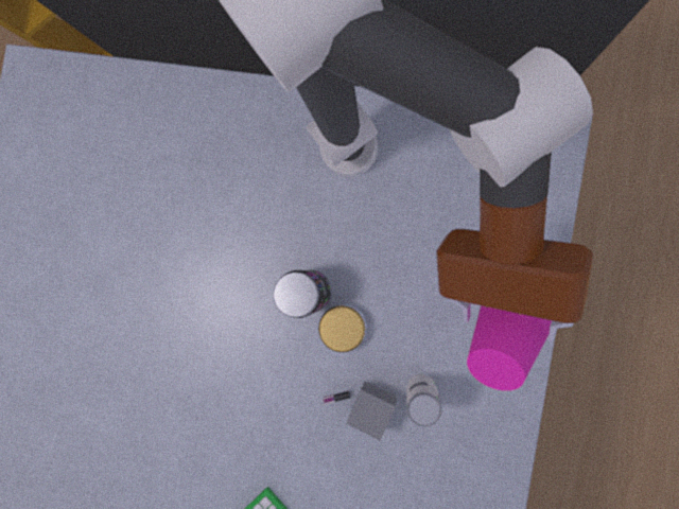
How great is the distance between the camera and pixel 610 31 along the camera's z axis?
2.607 ft

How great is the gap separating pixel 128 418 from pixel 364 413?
477 millimetres

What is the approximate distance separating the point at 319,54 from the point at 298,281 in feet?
1.555

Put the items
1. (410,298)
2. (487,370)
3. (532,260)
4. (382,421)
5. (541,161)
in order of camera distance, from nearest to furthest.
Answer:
1. (541,161)
2. (532,260)
3. (487,370)
4. (382,421)
5. (410,298)

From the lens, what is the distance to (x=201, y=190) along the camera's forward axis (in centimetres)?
92.4

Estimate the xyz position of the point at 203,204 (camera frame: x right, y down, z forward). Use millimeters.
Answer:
(-266, -98, 923)

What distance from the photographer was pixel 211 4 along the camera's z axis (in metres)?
0.939

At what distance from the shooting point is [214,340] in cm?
91.2

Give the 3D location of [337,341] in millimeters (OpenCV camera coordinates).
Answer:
(-3, 156, 844)

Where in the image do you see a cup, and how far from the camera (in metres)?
(505, 347), 0.501 metres

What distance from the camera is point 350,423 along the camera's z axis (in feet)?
2.650

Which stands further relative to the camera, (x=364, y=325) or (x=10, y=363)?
(x=10, y=363)

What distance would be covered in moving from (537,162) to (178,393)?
2.585 ft

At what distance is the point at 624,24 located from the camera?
770 mm

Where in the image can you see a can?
[342,328]

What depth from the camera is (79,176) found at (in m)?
0.960

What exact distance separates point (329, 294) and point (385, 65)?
561 millimetres

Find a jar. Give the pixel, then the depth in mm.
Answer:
[301,293], 761 mm

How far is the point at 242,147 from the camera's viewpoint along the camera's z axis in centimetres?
91.5

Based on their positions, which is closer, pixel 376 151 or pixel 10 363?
pixel 376 151
